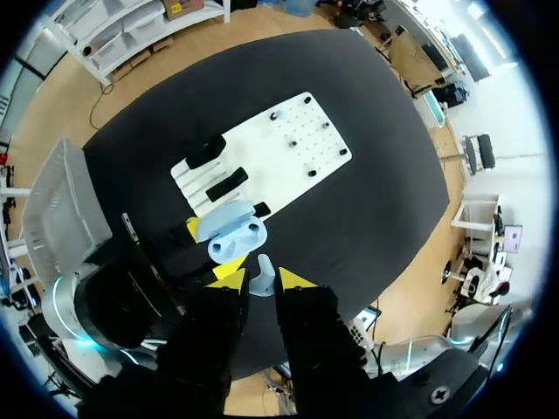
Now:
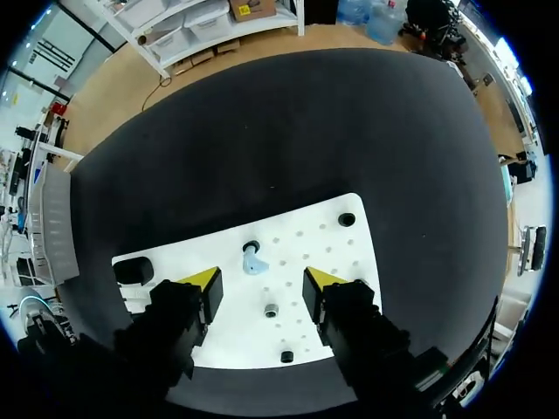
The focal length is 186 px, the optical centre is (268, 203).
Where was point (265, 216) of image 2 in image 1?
[273, 106]
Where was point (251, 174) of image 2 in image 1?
[260, 92]
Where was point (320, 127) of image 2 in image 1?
[284, 71]
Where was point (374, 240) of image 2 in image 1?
[323, 110]
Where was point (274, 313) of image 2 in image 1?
[295, 143]
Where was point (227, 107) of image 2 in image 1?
[237, 67]
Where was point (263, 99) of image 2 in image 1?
[254, 62]
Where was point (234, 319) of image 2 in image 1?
[276, 157]
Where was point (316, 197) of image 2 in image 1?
[292, 96]
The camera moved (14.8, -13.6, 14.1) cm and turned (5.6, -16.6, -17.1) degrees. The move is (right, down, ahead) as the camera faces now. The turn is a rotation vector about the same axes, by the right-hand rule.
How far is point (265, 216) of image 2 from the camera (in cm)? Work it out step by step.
Same point in image 1: (273, 106)
Lens distortion: too large to triangulate
Depth by eye ≈ 16.0 cm
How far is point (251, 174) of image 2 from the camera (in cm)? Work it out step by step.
Same point in image 1: (260, 92)
Lens distortion: too large to triangulate
Depth by eye ≈ 16.4 cm
